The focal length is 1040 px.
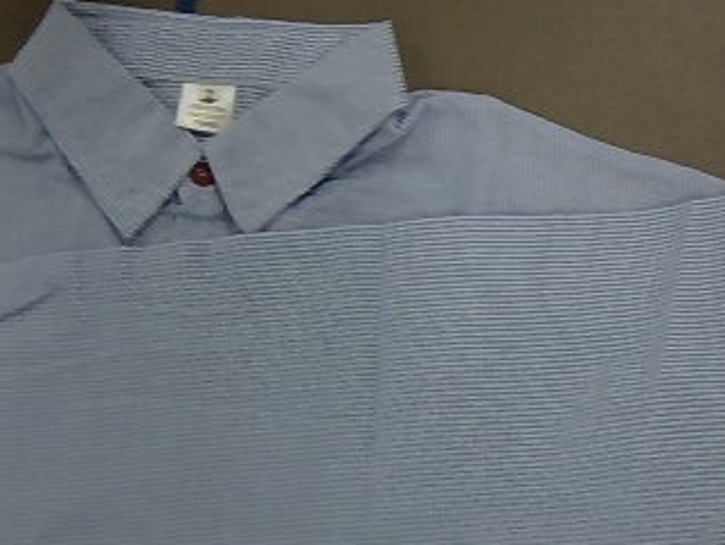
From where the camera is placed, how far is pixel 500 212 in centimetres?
48.5

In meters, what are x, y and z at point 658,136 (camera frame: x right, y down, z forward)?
(0.141, -0.065, 0.488)

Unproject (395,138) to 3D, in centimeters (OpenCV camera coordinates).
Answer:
(1.6, -6.4, 49.7)

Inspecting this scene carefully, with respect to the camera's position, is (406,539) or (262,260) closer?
(406,539)

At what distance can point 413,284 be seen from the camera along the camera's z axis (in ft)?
1.575

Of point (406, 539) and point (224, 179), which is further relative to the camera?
point (224, 179)

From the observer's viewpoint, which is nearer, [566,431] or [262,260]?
[566,431]

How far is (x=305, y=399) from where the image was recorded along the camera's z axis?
469 millimetres

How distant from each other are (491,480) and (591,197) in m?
0.140

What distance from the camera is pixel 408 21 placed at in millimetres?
516

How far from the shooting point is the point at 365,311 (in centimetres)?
47.9

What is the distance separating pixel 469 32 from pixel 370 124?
7.2cm

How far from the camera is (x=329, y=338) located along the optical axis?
1.564 feet

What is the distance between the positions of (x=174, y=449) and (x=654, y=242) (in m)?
0.235

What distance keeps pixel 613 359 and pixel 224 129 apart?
21.3cm

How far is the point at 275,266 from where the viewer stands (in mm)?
487

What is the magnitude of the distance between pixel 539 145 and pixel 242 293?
6.15 inches

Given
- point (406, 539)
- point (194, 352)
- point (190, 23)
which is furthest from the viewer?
point (190, 23)

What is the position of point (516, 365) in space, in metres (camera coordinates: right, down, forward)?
(0.070, 0.042, 0.465)

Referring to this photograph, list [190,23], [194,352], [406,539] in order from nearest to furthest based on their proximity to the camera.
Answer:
[406,539], [194,352], [190,23]

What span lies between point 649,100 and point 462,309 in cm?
13.8

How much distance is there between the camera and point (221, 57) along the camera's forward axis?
51.8 cm

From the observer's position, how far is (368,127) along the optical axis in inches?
19.32
